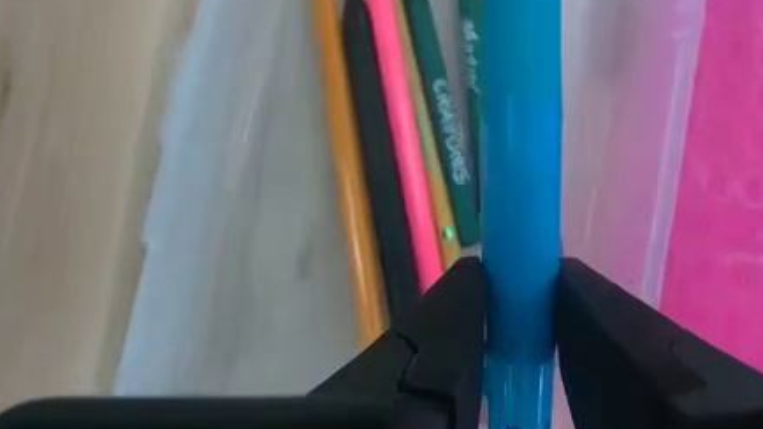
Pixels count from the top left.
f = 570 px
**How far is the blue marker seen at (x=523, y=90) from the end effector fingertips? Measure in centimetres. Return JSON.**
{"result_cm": 3.8}

